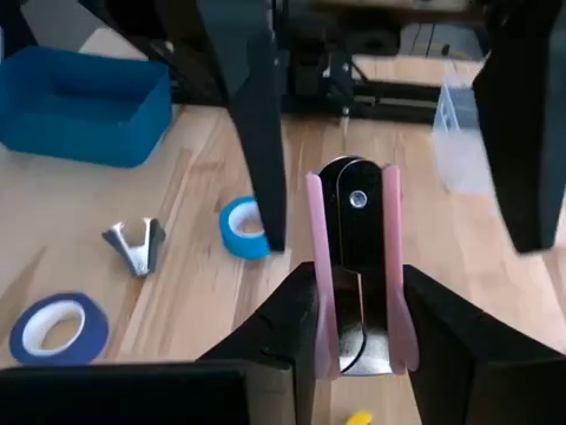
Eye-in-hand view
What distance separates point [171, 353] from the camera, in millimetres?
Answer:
Roughly 329 mm
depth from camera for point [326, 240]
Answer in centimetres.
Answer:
Roughly 9.3 cm
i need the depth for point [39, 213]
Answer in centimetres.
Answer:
Roughly 42.6 cm
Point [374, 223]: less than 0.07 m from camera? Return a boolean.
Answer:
False
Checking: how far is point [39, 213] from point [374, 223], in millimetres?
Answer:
Roughly 430 mm
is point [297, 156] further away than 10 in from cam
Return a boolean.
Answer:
True
